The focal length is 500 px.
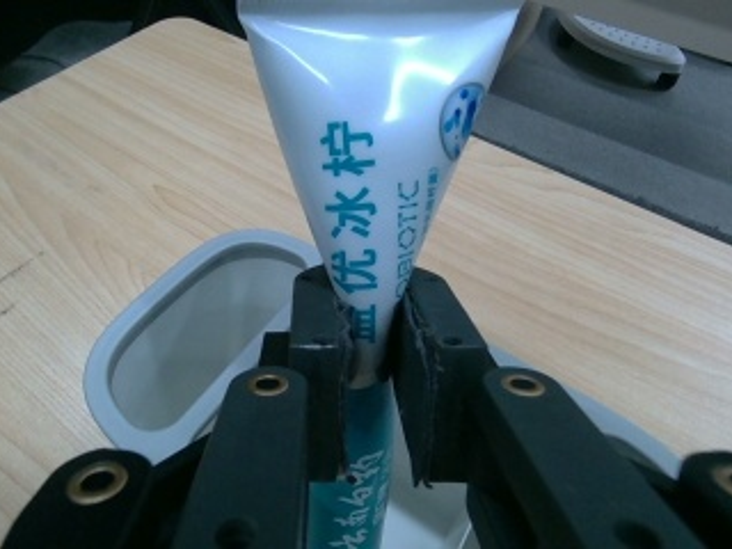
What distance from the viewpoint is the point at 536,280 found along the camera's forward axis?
12.01 inches

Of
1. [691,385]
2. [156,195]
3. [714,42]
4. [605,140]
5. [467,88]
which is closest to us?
[467,88]

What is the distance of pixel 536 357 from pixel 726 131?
5.106 feet

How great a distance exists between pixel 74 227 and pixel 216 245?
191 mm

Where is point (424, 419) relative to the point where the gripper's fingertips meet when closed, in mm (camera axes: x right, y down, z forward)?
(10, 17, -33)

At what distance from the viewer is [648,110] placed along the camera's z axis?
148.7 cm

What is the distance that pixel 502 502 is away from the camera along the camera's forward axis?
0.07 m

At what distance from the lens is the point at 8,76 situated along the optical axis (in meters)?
1.24

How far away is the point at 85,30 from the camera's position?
1.33 metres

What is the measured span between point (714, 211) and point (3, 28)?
177.7 cm

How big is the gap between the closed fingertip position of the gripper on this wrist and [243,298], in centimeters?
7.0

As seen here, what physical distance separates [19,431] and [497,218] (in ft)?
0.96

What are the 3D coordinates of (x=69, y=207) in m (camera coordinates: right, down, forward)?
(-0.187, -0.043, 0.297)

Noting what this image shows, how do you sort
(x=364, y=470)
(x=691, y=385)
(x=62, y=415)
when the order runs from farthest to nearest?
(x=691, y=385)
(x=62, y=415)
(x=364, y=470)

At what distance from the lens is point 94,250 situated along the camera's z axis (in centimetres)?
28.0

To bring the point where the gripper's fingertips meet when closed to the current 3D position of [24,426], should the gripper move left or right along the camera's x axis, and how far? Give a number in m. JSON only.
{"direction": "left", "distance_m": 0.157}

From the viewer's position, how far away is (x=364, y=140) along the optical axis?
0.238ft

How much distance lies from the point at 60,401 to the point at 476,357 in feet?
0.74

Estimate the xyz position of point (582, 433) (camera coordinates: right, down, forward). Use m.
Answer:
(0.026, 0.019, 0.063)

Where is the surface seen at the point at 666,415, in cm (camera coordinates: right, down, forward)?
(15.0, 7.0, 26.2)

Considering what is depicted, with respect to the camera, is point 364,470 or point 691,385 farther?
point 691,385

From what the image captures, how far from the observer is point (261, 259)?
6.26 inches

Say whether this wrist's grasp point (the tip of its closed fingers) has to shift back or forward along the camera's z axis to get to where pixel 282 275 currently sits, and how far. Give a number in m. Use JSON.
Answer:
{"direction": "forward", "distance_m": 0.048}

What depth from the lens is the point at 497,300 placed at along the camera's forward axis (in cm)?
29.2

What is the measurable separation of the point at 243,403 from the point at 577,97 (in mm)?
1651

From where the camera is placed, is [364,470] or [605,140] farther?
[605,140]

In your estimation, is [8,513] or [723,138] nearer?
[8,513]
